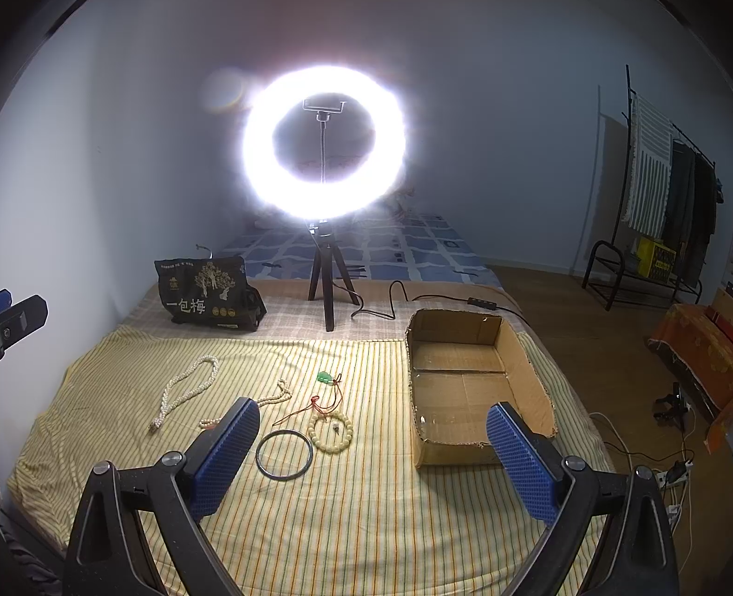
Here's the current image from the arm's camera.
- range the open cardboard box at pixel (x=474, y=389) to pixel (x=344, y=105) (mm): 487
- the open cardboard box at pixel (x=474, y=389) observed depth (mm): 386
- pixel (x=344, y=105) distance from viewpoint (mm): 387
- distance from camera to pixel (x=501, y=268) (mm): 1815
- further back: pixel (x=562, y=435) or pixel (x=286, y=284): pixel (x=286, y=284)
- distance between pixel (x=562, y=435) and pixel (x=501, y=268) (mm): 1704
